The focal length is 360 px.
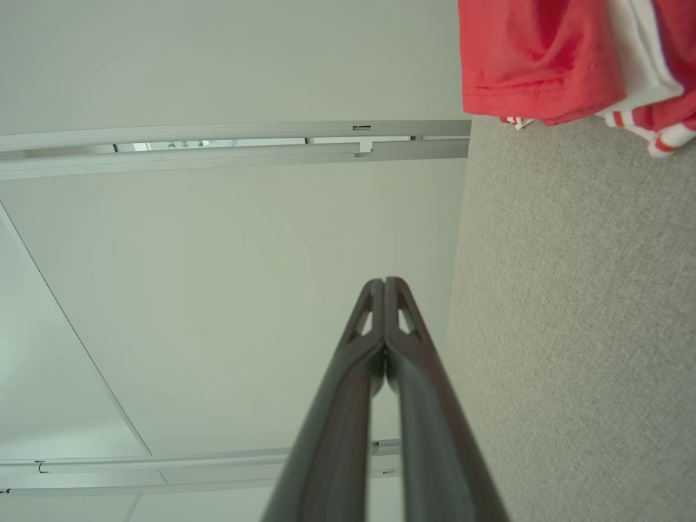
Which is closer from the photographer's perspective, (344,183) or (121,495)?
(344,183)

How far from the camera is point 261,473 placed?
4.599 feet

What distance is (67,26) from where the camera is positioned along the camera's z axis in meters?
0.631

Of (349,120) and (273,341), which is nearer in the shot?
(349,120)

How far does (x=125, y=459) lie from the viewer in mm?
1359

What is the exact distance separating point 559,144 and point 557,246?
0.064 meters

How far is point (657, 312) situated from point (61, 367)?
4.591 ft

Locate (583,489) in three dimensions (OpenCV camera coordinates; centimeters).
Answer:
(14.7, 14.3, 21.1)

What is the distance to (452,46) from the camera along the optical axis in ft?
2.067

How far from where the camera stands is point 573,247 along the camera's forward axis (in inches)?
8.19

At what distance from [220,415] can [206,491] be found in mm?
543

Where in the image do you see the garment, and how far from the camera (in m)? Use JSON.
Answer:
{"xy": [562, 65], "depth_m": 0.140}

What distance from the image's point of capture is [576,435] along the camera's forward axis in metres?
0.216

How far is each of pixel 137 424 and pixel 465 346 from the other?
1.249 m

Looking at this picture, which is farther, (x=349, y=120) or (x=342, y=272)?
(x=342, y=272)

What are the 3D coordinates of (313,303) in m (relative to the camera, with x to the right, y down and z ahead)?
(-0.088, 0.110, 0.944)

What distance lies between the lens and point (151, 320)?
0.988 m

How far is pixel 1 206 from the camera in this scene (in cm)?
82.3
